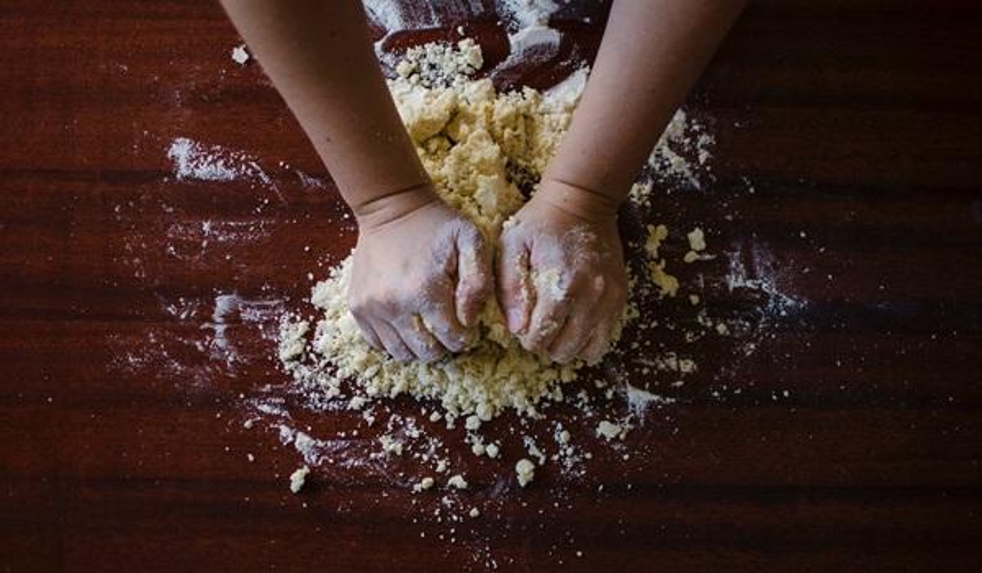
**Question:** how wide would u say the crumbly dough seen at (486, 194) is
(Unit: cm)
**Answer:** Probably around 20.0cm.

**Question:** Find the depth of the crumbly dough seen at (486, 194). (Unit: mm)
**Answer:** About 845mm.

